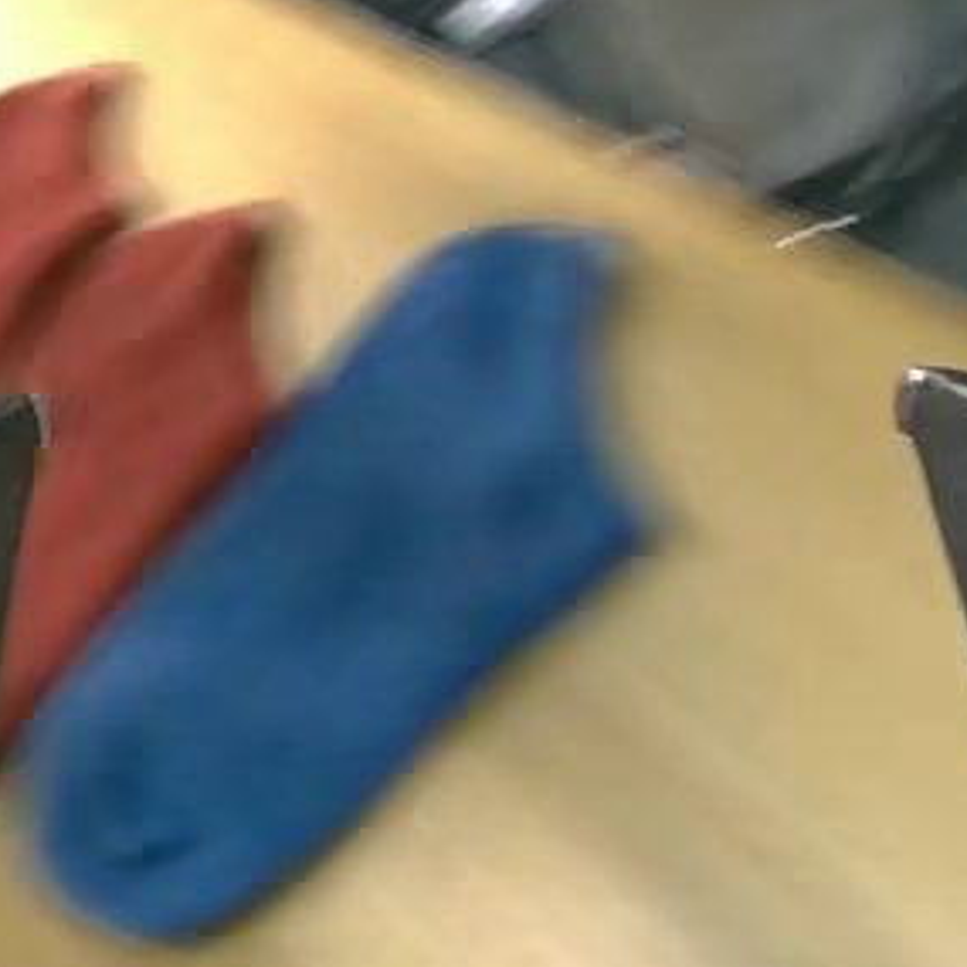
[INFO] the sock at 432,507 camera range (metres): 0.281
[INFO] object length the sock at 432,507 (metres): 0.154
